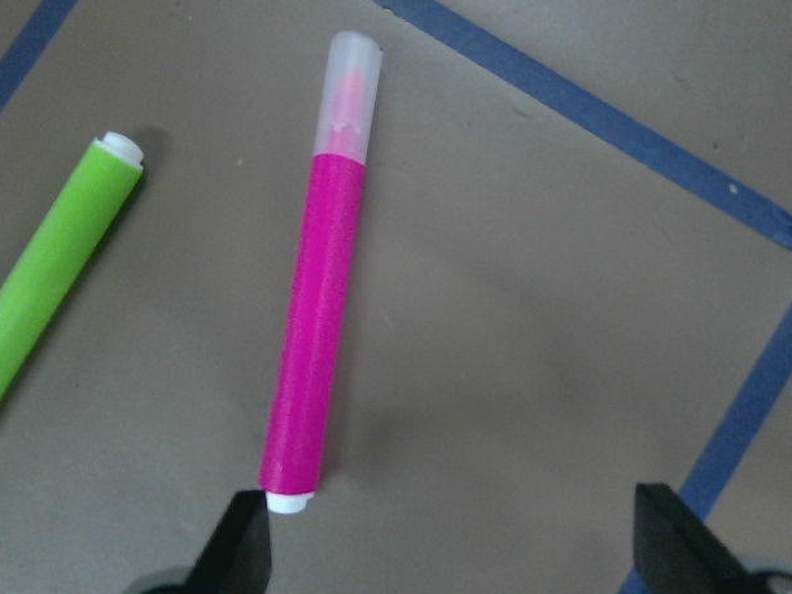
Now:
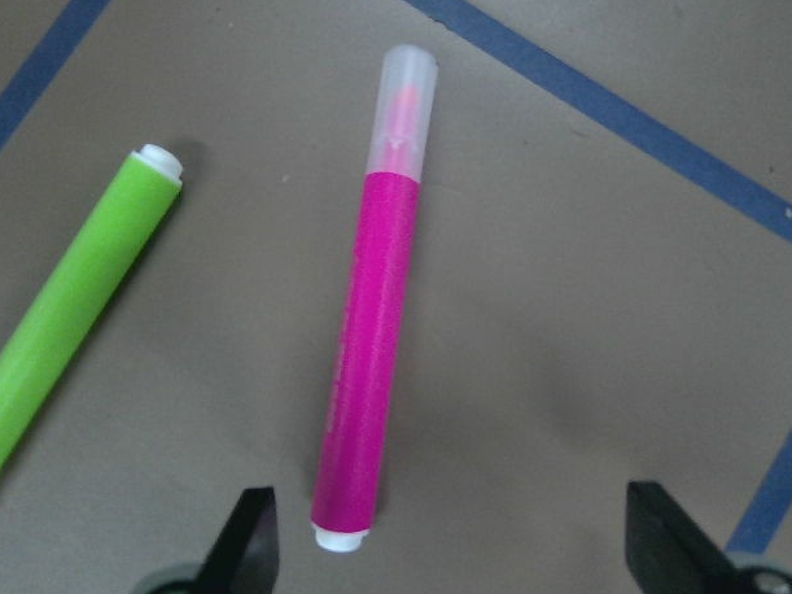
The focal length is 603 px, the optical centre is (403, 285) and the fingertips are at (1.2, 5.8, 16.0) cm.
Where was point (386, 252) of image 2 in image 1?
[329, 231]
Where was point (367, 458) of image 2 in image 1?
[310, 423]
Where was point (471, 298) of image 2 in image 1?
[416, 275]
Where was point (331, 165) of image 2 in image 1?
[283, 149]
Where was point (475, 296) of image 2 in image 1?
[420, 273]
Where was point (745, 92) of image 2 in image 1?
[689, 71]
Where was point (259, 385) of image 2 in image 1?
[217, 357]
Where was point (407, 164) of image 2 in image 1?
[350, 146]
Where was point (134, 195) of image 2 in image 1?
[96, 180]
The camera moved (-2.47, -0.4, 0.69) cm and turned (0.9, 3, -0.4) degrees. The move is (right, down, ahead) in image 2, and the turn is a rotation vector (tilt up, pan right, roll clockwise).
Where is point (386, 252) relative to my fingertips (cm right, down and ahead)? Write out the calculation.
Match in image 1: (329, 231)
Lens distortion: small
Without the rotation = (329, 231) rotated by (-0.9, -3, 0.4) degrees = (297, 240)
Parallax in x = 297 − 386 = -89 px
Pixels from centre = 297 − 403 = -106 px
Depth = (focal length × move right − pixels from centre × move ahead) ÷ parallax = (603 × (-2.47) − (-106) × 0.69) ÷ (-89) = (-1489.41 − (-73.14)) ÷ (-89) = -1416.27 ÷ (-89) = 15.9 cm
Right of the camera = (x − centre x) × depth ÷ focal length = (386 − 403) × 15.9 ÷ 603 = -0.4 cm
Down from the camera = (y − centre y) × depth ÷ focal length = (252 − 285) × 15.9 ÷ 603 = -0.9 cm
From the fingertips = (right, down, depth) − fingertips = (-0.4, -0.9, 15.9) − (1.2, 5.8, 16.0) = (-1.6, -6.7, -0.1) cm
Between the fingers? no
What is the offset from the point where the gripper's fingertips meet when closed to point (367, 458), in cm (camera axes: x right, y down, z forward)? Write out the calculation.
Match in image 1: (310, 423)
Lens distortion: small
Without the rotation = (310, 423) rotated by (-0.9, -3, 0.4) degrees = (276, 434)
Parallax in x = 276 − 367 = -91 px
Pixels from centre = 276 − 403 = -127 px
Depth = (focal length × move right − pixels from centre × move ahead) ÷ parallax = (603 × (-2.47) − (-127) × 0.69) ÷ (-91) = (-1489.41 − (-87.63)) ÷ (-91) = -1401.78 ÷ (-91) = 15.4 cm
Right of the camera = (x − centre x) × depth ÷ focal length = (367 − 403) × 15.4 ÷ 603 = -0.9 cm
Down from the camera = (y − centre y) × depth ÷ focal length = (458 − 285) × 15.4 ÷ 603 = 4.4 cm
From the fingertips = (right, down, depth) − fingertips = (-0.9, 4.4, 15.4) − (1.2, 5.8, 16.0) = (-2.1, -1.4, -0.6) cm
Between the fingers? maybe
